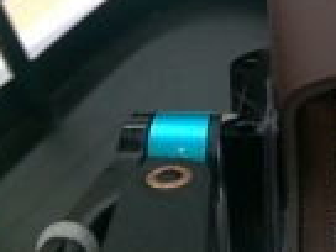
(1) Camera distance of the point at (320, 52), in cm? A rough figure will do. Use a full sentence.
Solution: The distance from the camera to the point at (320, 52) is 8 cm.
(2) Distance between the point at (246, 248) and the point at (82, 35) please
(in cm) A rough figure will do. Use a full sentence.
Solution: The segment joining the point at (246, 248) and the point at (82, 35) has a length of 28 cm.
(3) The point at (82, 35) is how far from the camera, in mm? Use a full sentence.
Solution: The point at (82, 35) lies at roughly 346 mm from the camera.
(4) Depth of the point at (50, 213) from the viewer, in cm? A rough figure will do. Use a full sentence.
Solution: The estimated depth of the point at (50, 213) from the camera is 29 cm.
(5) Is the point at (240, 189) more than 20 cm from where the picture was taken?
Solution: no
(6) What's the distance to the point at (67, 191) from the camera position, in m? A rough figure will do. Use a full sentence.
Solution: In camera coordinates, the point at (67, 191) has a depth of 0.30 m.
